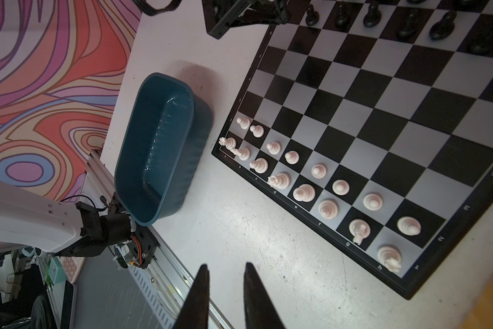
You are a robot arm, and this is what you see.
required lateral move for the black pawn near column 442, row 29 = right
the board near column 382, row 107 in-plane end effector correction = right by 169 millimetres; up by 46 millimetres
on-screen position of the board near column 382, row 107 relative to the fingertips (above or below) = above
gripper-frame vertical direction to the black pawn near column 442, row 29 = up
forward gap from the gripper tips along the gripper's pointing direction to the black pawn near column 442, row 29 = 146 millimetres
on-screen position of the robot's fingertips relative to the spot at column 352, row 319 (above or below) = above
